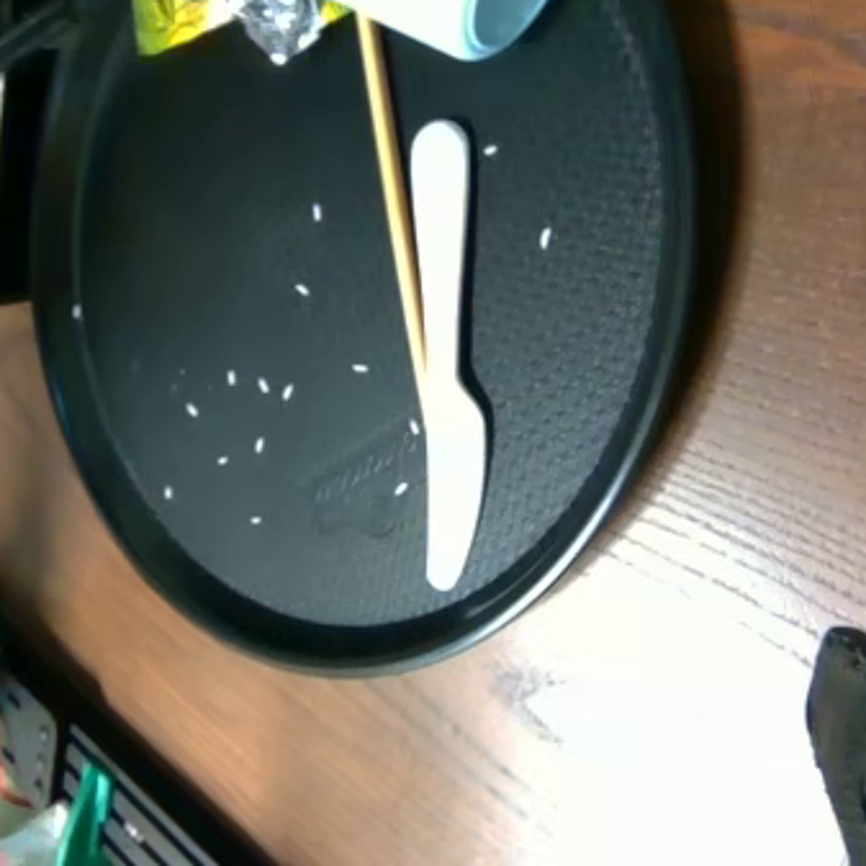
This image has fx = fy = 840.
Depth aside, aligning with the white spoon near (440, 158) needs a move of 1.8 cm to the right and 2.5 cm up.
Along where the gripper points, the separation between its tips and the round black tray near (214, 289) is 30.5 cm.
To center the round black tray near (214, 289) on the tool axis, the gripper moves 8.2 cm to the left and 4.4 cm down.
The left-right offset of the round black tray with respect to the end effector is 8.2 cm to the left.
